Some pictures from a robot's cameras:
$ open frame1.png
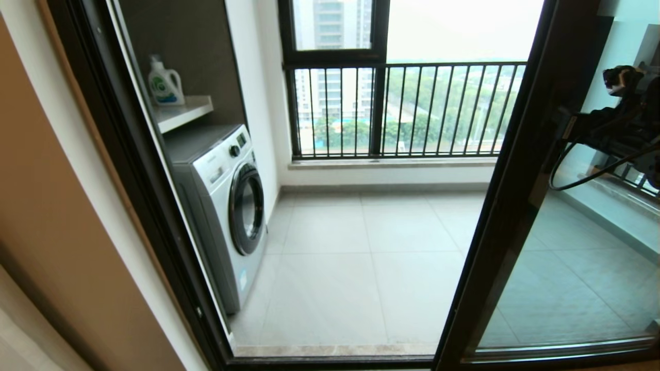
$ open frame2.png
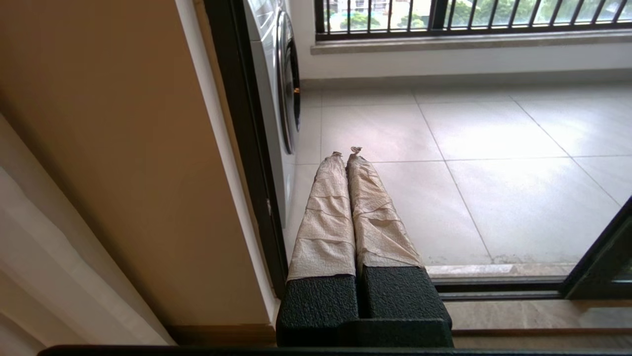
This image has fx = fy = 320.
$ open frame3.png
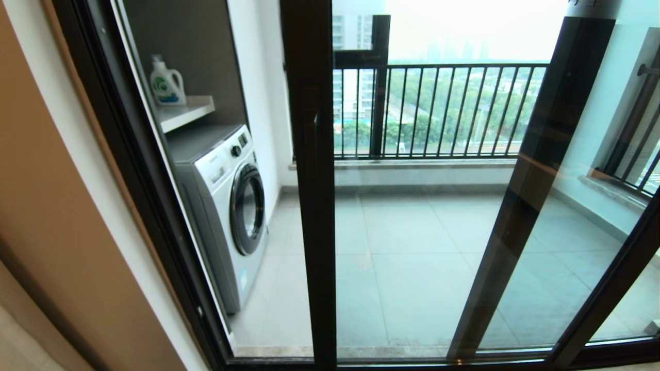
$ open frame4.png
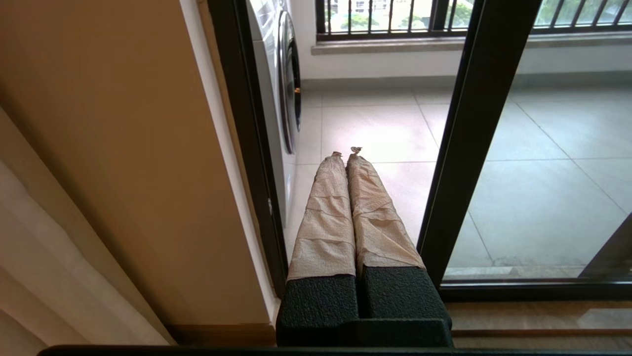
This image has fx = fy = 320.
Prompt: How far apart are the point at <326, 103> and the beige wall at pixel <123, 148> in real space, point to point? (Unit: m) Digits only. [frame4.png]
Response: 1.68

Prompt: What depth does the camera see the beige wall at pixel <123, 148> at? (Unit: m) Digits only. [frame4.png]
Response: 0.50

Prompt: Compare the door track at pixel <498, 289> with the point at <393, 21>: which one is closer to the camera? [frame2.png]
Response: door track at pixel <498, 289>

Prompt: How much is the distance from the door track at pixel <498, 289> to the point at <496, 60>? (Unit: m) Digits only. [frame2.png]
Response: 1.67

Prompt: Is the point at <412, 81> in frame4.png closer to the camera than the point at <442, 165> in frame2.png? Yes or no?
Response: no

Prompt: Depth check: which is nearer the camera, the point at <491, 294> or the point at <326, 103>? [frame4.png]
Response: point at <491, 294>

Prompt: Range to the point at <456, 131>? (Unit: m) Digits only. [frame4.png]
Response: 0.59

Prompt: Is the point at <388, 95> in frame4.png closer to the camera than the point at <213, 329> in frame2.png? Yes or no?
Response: no

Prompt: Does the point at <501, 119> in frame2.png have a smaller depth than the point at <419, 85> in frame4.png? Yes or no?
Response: yes

